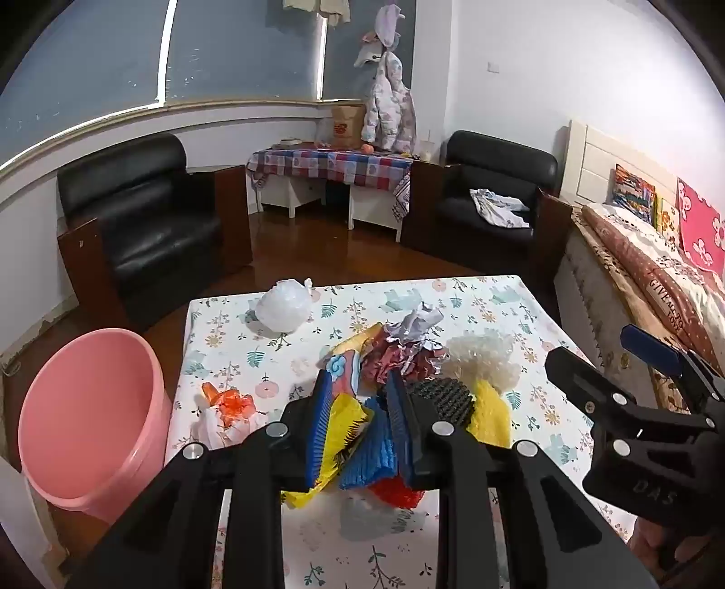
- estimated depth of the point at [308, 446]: 7.2 centimetres
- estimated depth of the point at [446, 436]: 7.0 centimetres
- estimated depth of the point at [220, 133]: 150.3 centimetres
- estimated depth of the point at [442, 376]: 26.4 centimetres
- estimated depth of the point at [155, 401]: 17.8 centimetres
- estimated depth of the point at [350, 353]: 22.6 centimetres
